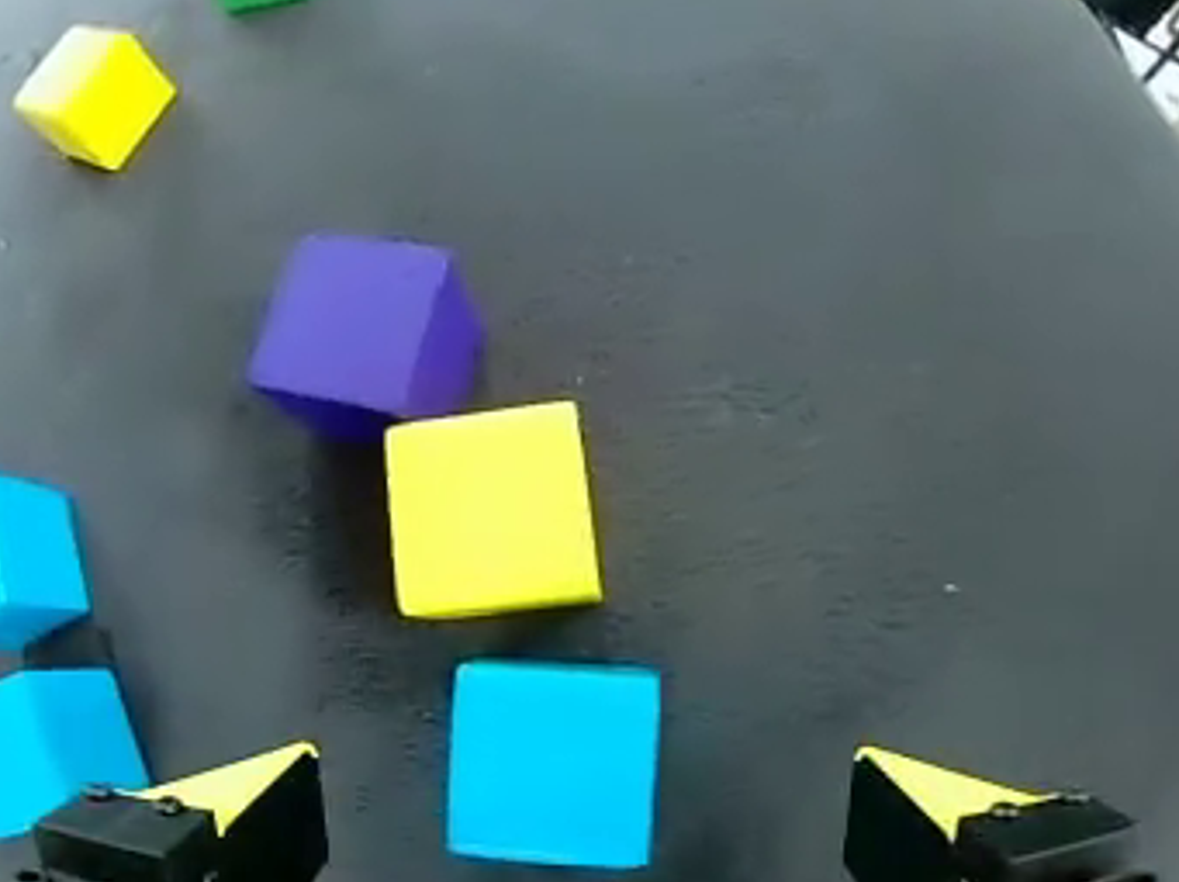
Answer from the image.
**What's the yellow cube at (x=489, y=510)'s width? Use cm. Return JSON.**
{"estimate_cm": 3.1}

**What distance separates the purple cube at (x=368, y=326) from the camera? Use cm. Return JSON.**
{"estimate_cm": 11.5}

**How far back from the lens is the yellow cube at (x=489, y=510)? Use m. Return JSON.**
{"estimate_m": 0.109}

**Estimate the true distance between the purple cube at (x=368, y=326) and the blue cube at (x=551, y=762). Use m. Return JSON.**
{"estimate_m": 0.075}

